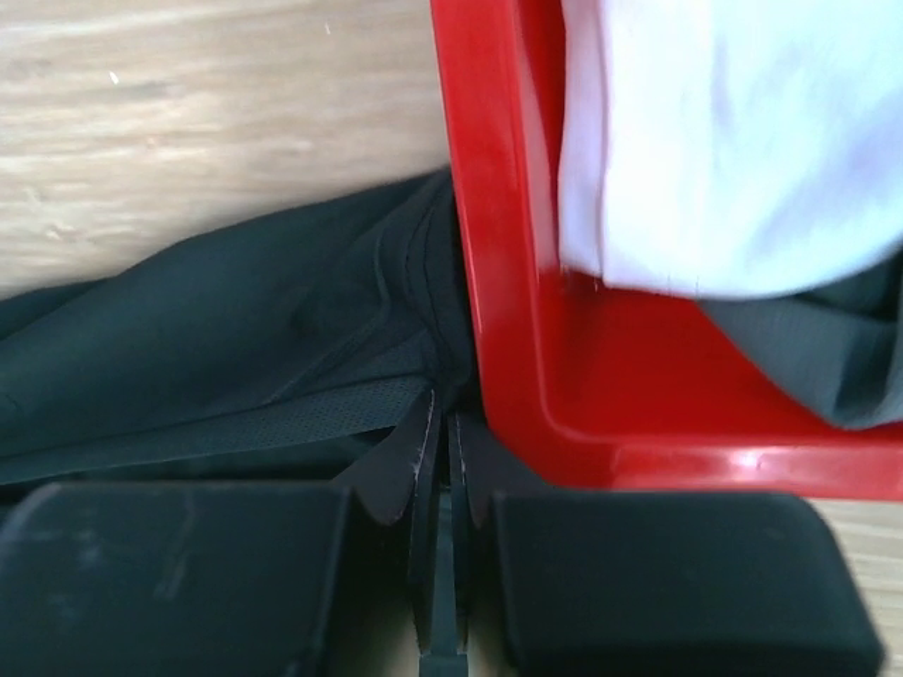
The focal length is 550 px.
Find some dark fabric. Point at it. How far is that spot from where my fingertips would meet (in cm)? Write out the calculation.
Where the fingertips would meet: pixel (443, 405), depth ≈ 14.9 cm
Dark fabric: pixel (826, 344), depth ≈ 10.1 cm
Forward = object depth − fingertip depth = 10.1 − 14.9 = -4.8 cm
Right of the fingertips ≈ 7.2 cm
Down from the fingertips ≈ -1.7 cm
Straight-line distance = √(forward² + right² + down²) = √((-4.8)² + 7.2² + (-1.7)²) = 8.8 cm
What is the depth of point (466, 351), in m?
0.156
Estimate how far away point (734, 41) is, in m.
0.092
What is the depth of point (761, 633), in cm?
3.0
